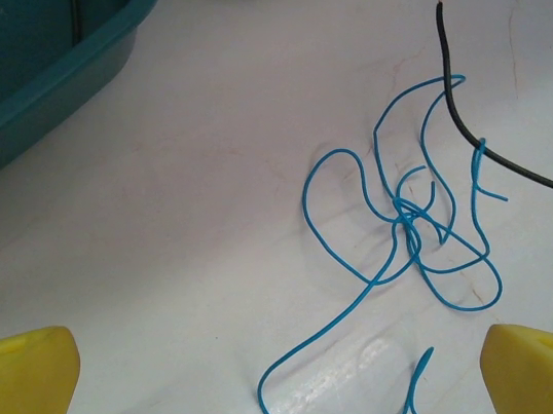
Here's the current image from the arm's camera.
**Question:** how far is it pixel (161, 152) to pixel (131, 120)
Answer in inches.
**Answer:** 0.8 in.

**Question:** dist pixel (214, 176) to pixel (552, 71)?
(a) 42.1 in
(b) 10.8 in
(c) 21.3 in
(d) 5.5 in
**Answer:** (b) 10.8 in

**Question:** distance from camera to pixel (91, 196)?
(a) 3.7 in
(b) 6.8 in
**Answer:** (b) 6.8 in

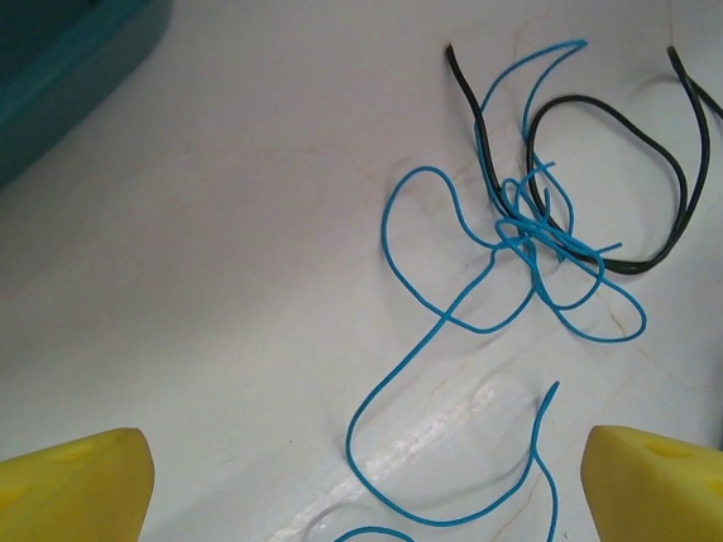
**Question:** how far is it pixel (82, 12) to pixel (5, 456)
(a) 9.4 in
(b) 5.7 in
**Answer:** (b) 5.7 in

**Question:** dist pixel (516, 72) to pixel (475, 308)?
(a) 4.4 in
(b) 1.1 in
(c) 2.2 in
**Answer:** (a) 4.4 in

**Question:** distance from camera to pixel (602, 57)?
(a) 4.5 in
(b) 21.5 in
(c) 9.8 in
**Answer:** (c) 9.8 in

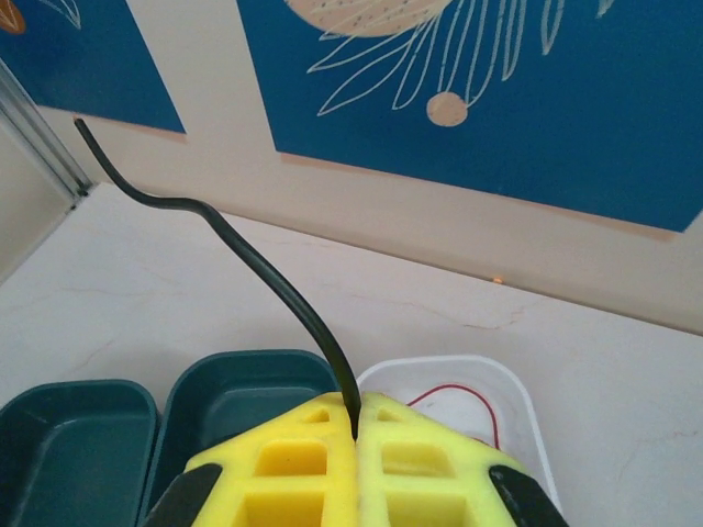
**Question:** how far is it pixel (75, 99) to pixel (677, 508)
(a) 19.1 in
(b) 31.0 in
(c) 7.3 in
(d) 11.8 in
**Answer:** (b) 31.0 in

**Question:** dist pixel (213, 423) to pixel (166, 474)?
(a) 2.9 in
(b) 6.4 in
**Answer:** (a) 2.9 in

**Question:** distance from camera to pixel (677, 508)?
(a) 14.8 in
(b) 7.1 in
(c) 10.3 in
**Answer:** (a) 14.8 in

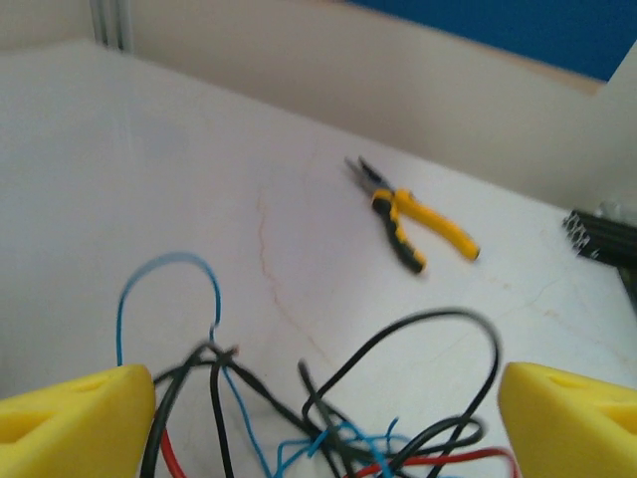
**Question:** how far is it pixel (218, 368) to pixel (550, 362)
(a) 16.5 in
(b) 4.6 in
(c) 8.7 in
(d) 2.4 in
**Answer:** (c) 8.7 in

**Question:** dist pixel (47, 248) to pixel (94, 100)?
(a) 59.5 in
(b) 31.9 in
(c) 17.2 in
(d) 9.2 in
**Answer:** (d) 9.2 in

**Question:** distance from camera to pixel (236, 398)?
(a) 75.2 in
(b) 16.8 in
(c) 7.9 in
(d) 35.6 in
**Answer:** (c) 7.9 in

